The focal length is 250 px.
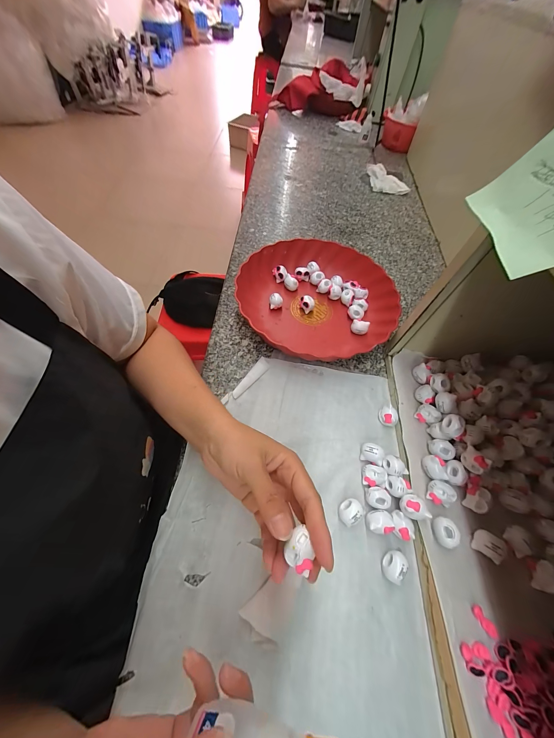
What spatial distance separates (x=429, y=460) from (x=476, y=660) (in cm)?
15.3

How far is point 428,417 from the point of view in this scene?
0.296 metres

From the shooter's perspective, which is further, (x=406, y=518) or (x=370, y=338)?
(x=370, y=338)

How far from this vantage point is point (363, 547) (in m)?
0.246

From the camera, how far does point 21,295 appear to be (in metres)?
0.160

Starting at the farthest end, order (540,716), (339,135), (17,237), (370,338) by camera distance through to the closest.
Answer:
(339,135), (370,338), (540,716), (17,237)

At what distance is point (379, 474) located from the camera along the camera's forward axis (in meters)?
0.266

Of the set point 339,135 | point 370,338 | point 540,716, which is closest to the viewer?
point 540,716

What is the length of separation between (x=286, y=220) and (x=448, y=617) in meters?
0.670

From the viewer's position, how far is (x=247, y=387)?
329 mm

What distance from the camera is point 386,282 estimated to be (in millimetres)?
397

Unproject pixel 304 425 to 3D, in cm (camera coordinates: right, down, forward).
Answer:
(3.5, 7.1, 30.6)

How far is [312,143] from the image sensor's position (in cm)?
79.7

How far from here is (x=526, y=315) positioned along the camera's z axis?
0.258 metres

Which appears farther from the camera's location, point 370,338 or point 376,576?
point 370,338

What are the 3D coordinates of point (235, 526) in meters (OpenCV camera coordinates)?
(-0.042, 0.159, 0.249)

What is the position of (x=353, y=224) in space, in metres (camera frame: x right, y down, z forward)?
(0.176, -0.333, 0.567)

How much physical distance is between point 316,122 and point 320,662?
53.33 inches

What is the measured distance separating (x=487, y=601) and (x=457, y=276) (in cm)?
29.8

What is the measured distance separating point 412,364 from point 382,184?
0.594 metres

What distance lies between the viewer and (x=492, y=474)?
0.864 feet

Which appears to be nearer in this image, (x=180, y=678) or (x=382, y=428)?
(x=180, y=678)

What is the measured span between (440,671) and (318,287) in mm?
451
